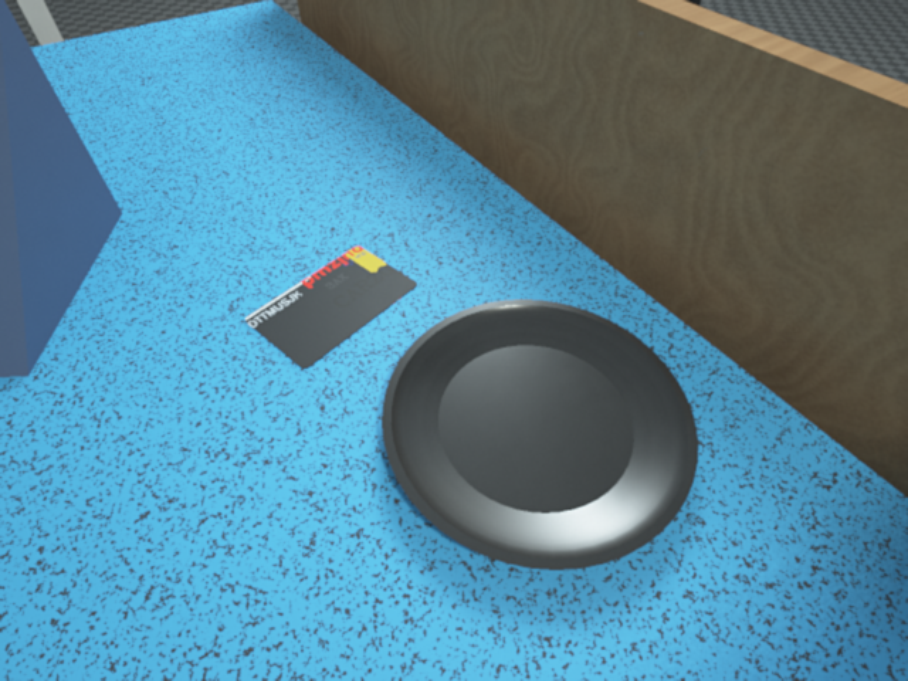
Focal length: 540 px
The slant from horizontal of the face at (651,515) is 27 degrees.
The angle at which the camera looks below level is 50 degrees.
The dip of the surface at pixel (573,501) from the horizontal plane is 1 degree.
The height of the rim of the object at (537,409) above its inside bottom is 0.01 metres.
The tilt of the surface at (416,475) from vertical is 64 degrees.
